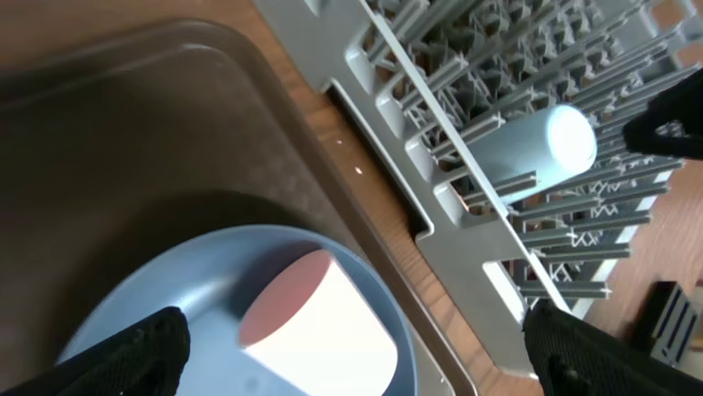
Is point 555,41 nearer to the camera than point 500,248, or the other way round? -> point 500,248
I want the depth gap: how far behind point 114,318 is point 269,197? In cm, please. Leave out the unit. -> 9.0
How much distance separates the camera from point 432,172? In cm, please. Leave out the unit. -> 26.8
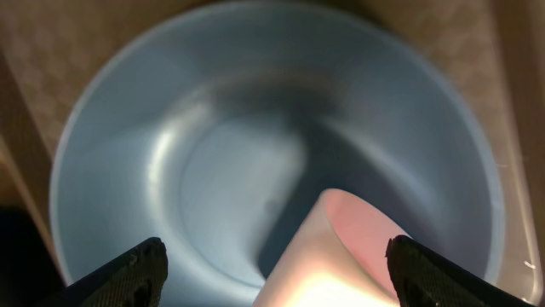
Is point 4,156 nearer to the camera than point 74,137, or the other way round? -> point 74,137
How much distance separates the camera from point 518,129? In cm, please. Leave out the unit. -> 14.8
